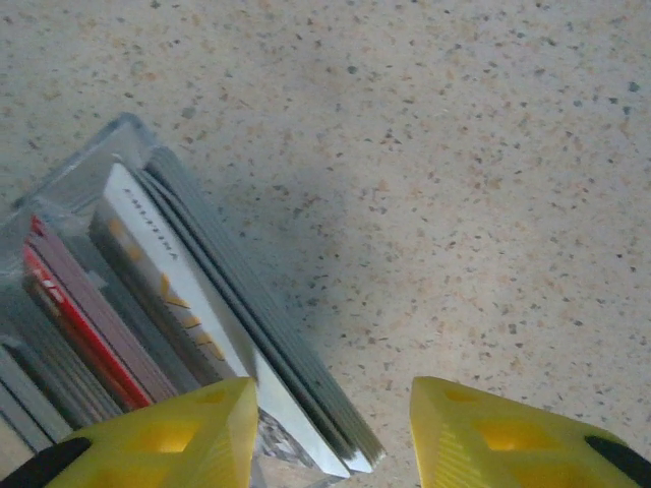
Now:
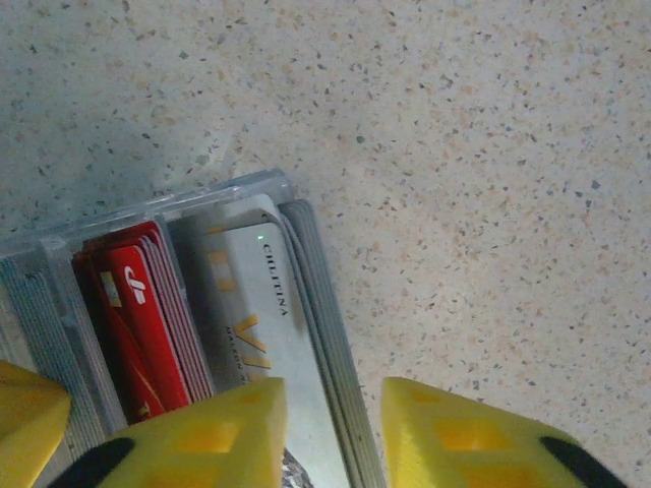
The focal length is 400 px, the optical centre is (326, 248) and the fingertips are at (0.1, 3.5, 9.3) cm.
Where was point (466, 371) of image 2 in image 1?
[499, 314]
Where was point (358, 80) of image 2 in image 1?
[342, 4]
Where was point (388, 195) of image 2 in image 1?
[389, 127]
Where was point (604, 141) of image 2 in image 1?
[641, 34]
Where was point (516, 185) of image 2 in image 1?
[536, 99]
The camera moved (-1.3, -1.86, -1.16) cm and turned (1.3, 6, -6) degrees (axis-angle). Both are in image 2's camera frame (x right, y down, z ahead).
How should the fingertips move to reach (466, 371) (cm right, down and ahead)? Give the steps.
Same point in image 1: (499, 314)
Lens distortion: small
Corrected for the turn = (499, 314) rotated by (-1.3, -6, 6) degrees = (444, 336)
Parallax in y = 336 - 371 = -35 px
Pixels from centre = 336 - 248 = 88 px
Depth = (focal length × move down - pixels from centre × move ahead) / parallax = (400 × (-1.86) - 88 × (-1.16)) / (-35) = (-744 - (-102.08)) / (-35) = -641.92 / (-35) = 18.3 cm
Right of the camera = (x - centre x) × depth / focal length = (466 - 326) × 18.3 / 400 = 6.4 cm
Down from the camera = (y - centre y) × depth / focal length = (371 - 248) × 18.3 / 400 = 5.6 cm
Offset = (right, down, depth) - fingertips = (6.4, 5.6, 18.3) - (0.1, 3.5, 9.3) = (6.3, 2.1, 9.0) cm
Between the fingers? no
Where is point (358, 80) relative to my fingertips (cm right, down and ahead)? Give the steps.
Same point in image 1: (342, 4)
Lens distortion: small
Corrected for the turn = (342, 4) rotated by (-1.3, -6, 6) degrees = (325, 18)
Parallax in y = 18 - 80 = -62 px
Pixels from centre = 18 - 248 = -230 px
Depth = (focal length × move down - pixels from centre × move ahead) / parallax = (400 × (-1.86) - (-230) × (-1.16)) / (-62) = (-744 - 266.8) / (-62) = -1010.8 / (-62) = 16.3 cm
Right of the camera = (x - centre x) × depth / focal length = (358 - 326) × 16.3 / 400 = 1.3 cm
Down from the camera = (y - centre y) × depth / focal length = (80 - 248) × 16.3 / 400 = -6.8 cm
Offset = (right, down, depth) - fingertips = (1.3, -6.8, 16.3) - (0.1, 3.5, 9.3) = (1.2, -10.3, 7.0) cm
Between the fingers? no
